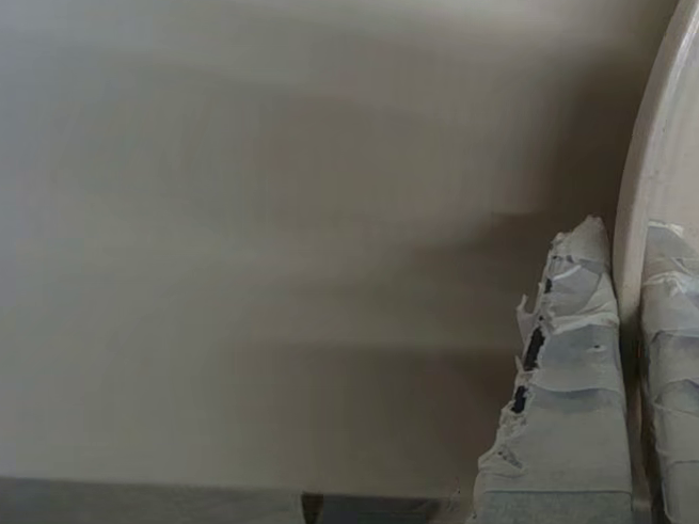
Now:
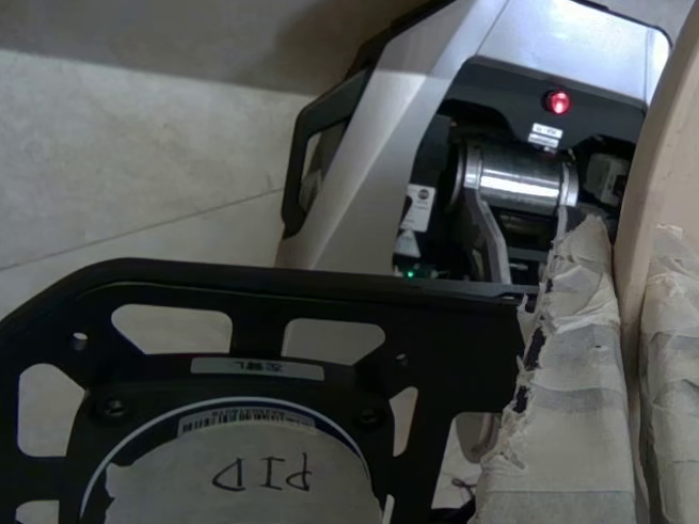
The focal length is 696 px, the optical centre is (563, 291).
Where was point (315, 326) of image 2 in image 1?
out of view
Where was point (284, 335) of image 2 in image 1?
out of view
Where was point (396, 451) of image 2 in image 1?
out of view
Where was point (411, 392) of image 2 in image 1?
out of view
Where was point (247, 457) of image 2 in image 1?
out of view
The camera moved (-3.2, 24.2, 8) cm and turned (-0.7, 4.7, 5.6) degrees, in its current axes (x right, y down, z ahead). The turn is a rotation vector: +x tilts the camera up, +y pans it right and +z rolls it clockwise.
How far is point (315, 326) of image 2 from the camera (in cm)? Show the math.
In image 1: out of view, so can't triangulate
Depth ≈ 23.2 cm
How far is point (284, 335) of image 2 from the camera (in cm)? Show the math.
In image 1: out of view, so can't triangulate
Depth ≈ 23.0 cm
